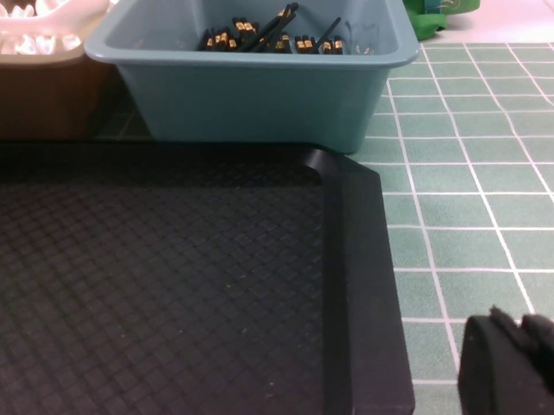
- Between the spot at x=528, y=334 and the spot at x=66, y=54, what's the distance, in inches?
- The distance is about 13.5 inches.
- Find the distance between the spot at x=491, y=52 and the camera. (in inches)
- Approximately 21.7 inches.
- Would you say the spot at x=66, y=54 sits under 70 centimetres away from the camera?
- yep
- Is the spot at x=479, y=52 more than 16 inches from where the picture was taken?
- yep
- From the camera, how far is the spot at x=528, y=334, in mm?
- Maybe 102 millimetres.
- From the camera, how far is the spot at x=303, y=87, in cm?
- Maybe 35.0 centimetres.
